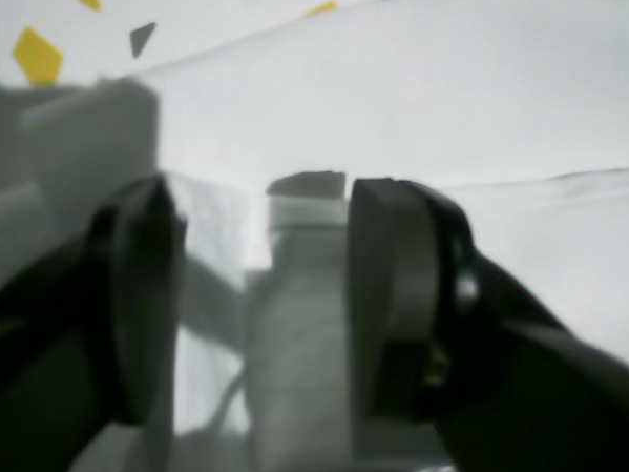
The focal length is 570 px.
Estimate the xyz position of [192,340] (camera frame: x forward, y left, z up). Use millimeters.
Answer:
(143, 31, -27)

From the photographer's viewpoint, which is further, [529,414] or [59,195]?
[59,195]

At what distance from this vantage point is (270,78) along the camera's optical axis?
146mm

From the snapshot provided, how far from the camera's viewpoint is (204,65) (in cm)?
14.5

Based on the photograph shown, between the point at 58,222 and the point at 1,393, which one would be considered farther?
the point at 58,222

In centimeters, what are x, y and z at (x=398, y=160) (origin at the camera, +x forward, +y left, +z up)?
(14.8, -2.1, 1.9)

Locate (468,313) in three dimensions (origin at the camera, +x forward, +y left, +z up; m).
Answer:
(0.081, -0.021, -0.011)

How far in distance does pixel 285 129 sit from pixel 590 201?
8.0 cm

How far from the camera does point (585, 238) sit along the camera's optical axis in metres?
0.149

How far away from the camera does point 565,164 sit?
0.150 metres

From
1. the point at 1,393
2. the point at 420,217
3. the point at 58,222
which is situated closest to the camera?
the point at 1,393

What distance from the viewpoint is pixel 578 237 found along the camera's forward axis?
149 millimetres

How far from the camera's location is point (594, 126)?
5.90 inches

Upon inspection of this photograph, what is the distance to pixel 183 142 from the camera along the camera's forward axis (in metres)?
0.145

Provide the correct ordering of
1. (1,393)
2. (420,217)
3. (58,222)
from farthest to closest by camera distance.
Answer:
(58,222)
(420,217)
(1,393)

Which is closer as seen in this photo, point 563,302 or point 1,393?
point 1,393

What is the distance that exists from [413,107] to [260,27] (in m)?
0.044

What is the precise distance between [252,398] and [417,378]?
2.79 inches

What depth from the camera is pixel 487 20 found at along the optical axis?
0.490 feet

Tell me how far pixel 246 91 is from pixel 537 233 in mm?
82

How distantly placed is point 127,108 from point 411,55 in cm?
7.3

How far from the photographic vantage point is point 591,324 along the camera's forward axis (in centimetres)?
14.8

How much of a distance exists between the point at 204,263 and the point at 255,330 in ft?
0.071
